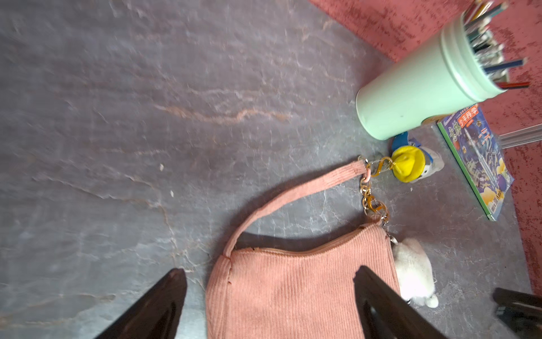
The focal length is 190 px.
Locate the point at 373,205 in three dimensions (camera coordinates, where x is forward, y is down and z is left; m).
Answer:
(0.318, 0.059, -0.174)

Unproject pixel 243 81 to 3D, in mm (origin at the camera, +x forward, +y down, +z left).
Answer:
(269, -114, 36)

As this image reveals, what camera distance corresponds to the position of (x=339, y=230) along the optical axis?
28.2 centimetres

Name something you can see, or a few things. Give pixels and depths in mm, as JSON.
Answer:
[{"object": "yellow-hatted plush", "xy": [409, 164], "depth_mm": 322}]

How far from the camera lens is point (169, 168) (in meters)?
0.208

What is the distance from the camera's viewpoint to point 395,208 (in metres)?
0.340

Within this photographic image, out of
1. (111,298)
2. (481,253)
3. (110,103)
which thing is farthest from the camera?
(481,253)

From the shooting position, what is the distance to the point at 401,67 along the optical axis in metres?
0.285

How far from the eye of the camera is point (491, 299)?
1.308 ft

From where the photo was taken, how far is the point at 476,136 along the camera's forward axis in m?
0.511

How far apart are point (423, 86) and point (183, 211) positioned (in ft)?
1.115

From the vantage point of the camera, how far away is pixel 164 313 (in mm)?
79

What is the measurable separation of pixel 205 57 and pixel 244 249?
23.1cm

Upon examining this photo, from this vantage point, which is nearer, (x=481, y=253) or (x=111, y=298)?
(x=111, y=298)

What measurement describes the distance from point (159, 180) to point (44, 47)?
16.2 cm

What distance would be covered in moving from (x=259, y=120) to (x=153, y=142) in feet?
0.430

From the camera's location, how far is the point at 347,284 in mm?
244
